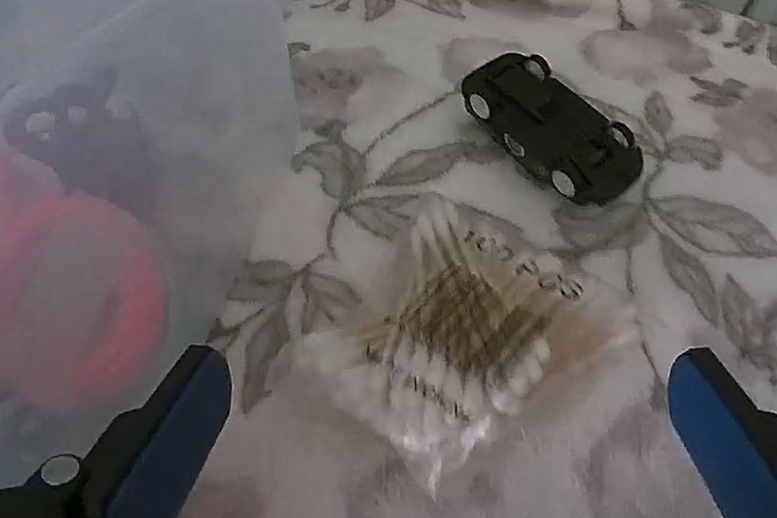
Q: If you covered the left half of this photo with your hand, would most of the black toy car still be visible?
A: yes
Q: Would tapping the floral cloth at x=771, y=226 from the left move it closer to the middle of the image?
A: no
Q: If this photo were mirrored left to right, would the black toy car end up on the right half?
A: no
